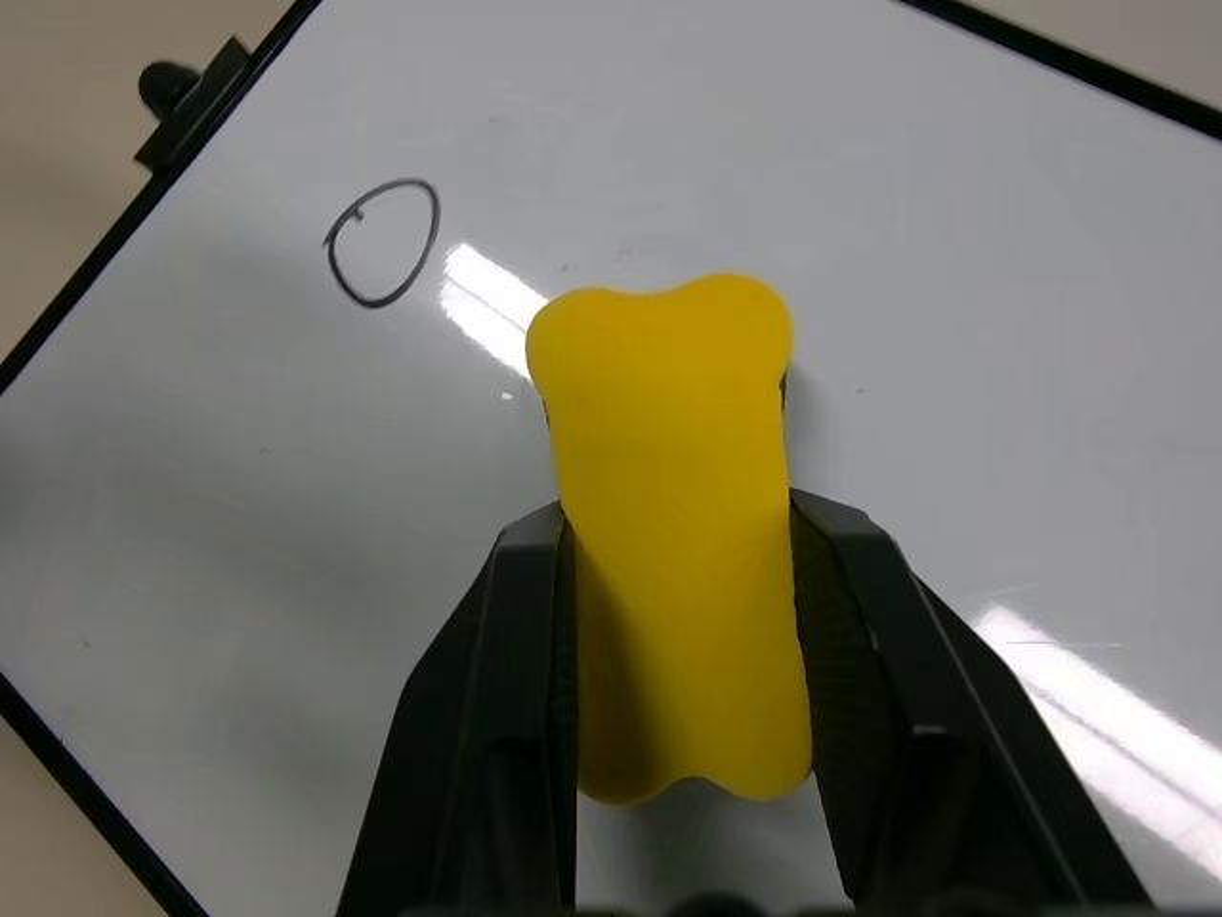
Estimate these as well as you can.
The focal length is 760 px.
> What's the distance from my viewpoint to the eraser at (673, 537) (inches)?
Approximately 3.5 in.
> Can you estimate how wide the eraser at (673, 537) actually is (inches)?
Approximately 1.0 in.
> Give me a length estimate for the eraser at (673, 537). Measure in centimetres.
Approximately 6.0 cm.
